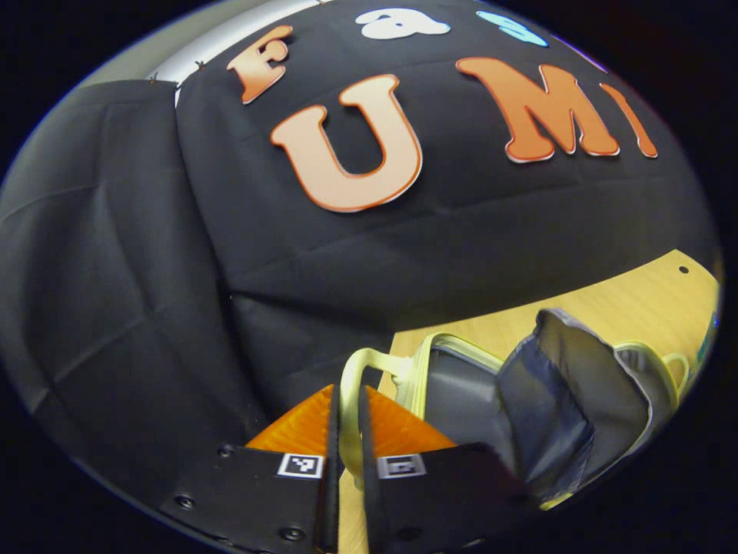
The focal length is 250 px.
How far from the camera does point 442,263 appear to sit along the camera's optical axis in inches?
22.59

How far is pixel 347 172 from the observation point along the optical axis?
1.658 feet

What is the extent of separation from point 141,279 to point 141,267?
0.121 ft

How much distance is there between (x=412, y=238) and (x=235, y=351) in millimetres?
629

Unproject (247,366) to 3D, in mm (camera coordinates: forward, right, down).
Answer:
(670, -386, 326)

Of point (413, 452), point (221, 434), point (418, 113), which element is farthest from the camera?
point (221, 434)

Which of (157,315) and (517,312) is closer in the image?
(157,315)

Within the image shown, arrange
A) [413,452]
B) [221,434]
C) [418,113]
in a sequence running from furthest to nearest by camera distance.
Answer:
1. [221,434]
2. [418,113]
3. [413,452]

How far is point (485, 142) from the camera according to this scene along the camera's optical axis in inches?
16.05

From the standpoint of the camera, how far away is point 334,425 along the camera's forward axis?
94 millimetres

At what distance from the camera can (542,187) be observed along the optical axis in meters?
0.426

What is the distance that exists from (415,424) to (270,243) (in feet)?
2.056

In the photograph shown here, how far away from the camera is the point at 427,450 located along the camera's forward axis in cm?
7.4

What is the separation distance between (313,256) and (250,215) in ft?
0.725

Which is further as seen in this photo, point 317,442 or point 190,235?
point 190,235

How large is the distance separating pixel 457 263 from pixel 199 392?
797 millimetres

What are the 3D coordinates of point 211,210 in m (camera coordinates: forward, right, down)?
(0.585, -0.454, -0.225)

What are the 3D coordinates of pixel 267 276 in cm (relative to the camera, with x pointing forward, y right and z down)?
(65.2, -28.4, -0.2)

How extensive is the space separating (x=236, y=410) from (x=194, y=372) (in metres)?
0.204

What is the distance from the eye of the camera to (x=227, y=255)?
633 millimetres

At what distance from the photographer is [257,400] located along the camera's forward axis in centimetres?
66.2

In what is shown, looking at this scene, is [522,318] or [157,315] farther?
[522,318]

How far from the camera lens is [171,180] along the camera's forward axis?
19.41 inches
